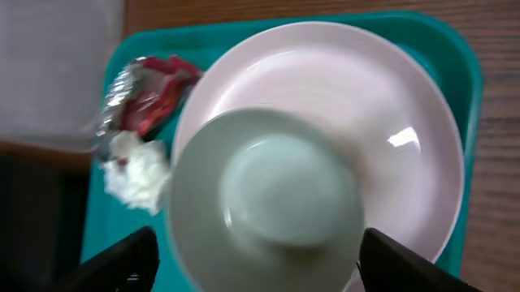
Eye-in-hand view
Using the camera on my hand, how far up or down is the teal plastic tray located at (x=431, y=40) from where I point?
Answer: 6.3 centimetres up
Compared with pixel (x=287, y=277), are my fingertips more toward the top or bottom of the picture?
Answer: top
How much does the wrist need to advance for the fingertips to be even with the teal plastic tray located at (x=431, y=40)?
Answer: 9.2 centimetres
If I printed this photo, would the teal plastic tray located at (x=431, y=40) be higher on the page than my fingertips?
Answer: yes
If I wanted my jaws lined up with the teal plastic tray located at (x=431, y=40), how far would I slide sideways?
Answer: 10.0 centimetres to the right
